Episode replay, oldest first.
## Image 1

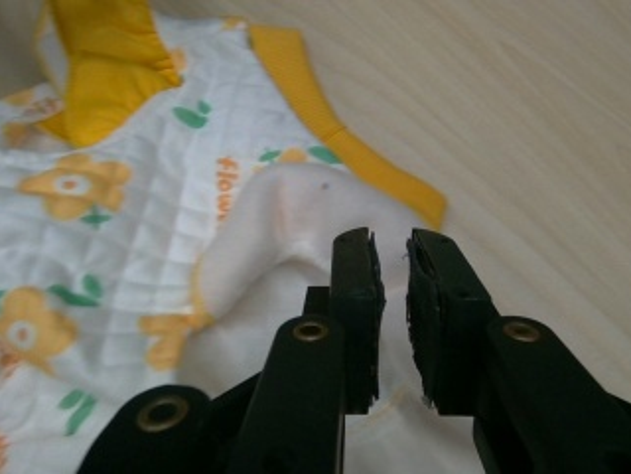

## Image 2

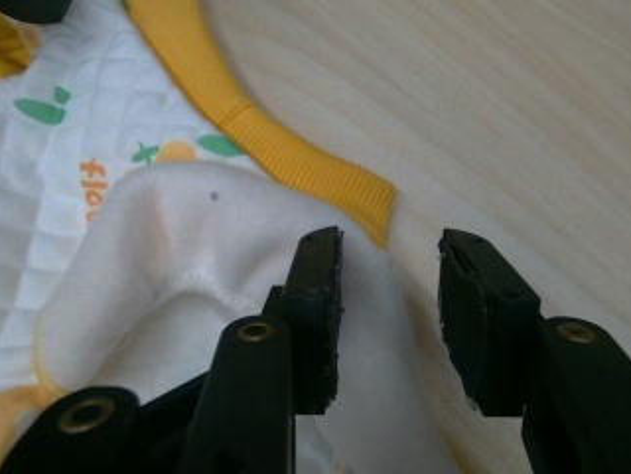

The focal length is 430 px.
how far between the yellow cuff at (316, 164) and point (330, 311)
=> around 6.7 centimeters
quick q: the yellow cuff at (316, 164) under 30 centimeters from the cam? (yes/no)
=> yes
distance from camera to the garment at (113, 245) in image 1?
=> around 14.4 centimeters
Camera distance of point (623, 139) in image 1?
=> around 18.5 centimeters
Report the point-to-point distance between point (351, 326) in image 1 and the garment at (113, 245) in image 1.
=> around 10.3 centimeters
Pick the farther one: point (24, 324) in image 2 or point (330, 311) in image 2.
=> point (24, 324) in image 2
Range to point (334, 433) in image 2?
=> around 8.9 centimeters
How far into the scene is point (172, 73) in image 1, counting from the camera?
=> around 17.8 centimeters
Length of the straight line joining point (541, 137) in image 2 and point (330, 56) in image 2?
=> around 7.8 centimeters
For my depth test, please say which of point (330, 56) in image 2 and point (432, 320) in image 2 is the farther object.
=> point (330, 56) in image 2
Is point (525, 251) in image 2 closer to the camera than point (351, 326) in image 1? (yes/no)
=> no
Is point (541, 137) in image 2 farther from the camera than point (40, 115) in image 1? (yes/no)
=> no
